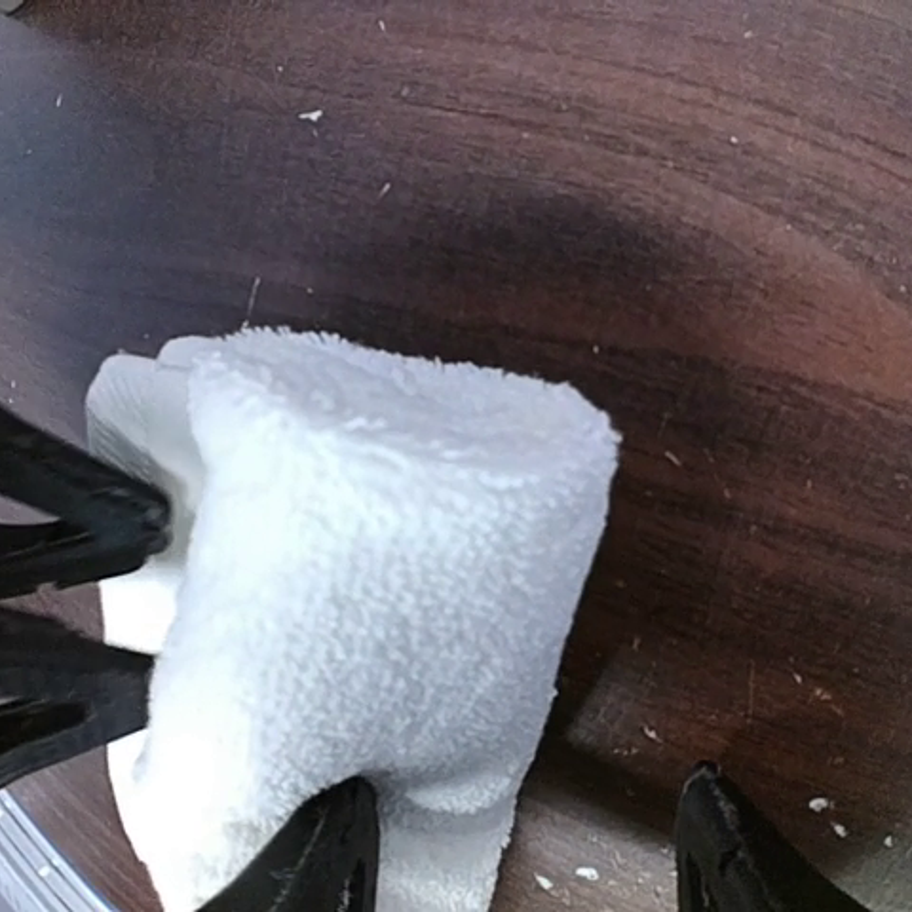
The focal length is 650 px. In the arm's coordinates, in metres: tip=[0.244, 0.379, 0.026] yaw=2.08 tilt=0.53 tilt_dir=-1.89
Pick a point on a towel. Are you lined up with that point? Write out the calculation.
Towel: at (356, 608)
Spot straight below the gripper: (536, 782)
Gap right in the image ≈ -0.011 m
Gap up in the image ≈ 0.037 m
Image right, in the arm's axes = (cos(yaw), sin(yaw)) = (cos(2.08), sin(2.08)) = (-0.487, 0.873)
Image up, in the arm's axes = (-sin(yaw), cos(yaw)) = (-0.873, -0.487)
Move = gap right * image right + gap up * image up = -0.011 * (-0.487, 0.873) + 0.037 * (-0.873, -0.487) = (-0.027, -0.028) m
Goal = tip + move = (0.244, 0.379) + (-0.027, -0.028) = (0.217, 0.351) m
Length of the move = sqrt((-0.027)^2 + (-0.028)^2) = 0.039 m
Lined up (within 0.02 m)? 0.039 >= 0.02, so no
